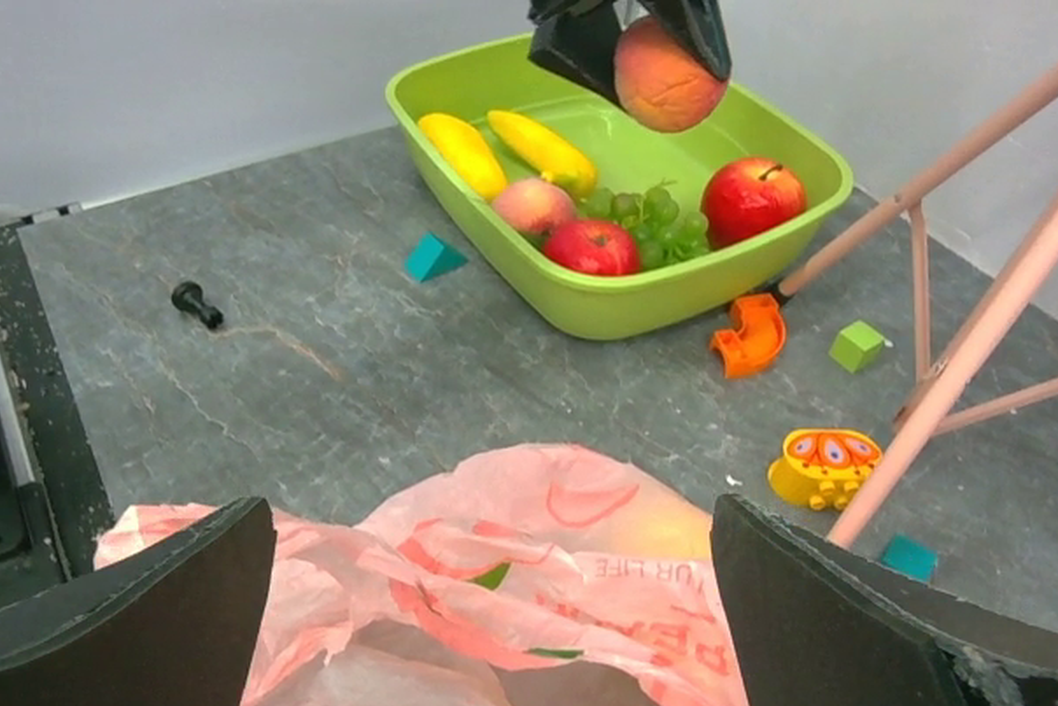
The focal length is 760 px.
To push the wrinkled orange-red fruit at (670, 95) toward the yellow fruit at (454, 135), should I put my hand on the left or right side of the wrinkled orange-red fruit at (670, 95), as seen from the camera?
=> Right
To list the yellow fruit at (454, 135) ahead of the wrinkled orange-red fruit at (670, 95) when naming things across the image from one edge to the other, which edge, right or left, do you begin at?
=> Left
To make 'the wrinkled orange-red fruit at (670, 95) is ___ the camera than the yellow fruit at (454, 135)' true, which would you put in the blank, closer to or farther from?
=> Closer to
